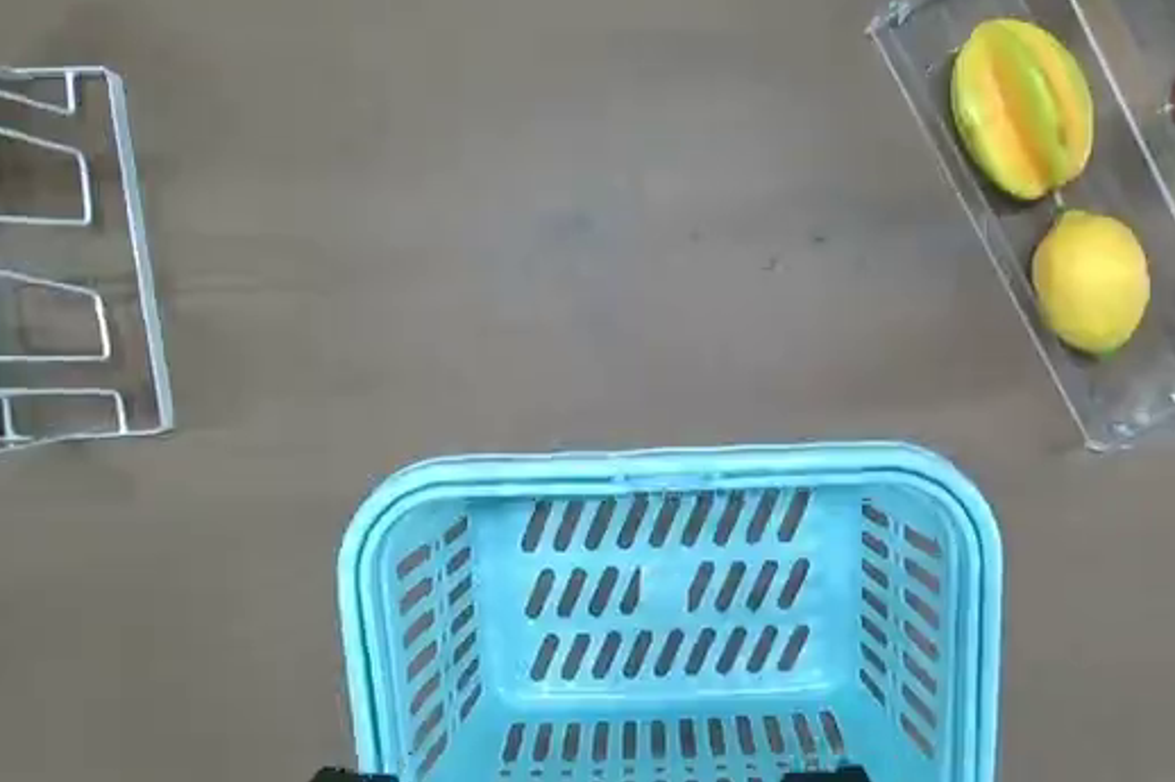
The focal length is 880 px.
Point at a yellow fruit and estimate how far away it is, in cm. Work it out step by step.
Position in the image: (1019, 87)
Edges: (981, 23), (1061, 183)
Size in the image = sqrt((1061 - 981)**2 + (183 - 23)**2) = 179 px
True size ~ 10.2 cm
Depth = focal length * true size / size in the image = 880 * 10.2 / 179 = 50.1 cm
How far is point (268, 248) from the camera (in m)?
0.569
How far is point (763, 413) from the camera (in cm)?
58.9
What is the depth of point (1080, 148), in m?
0.507
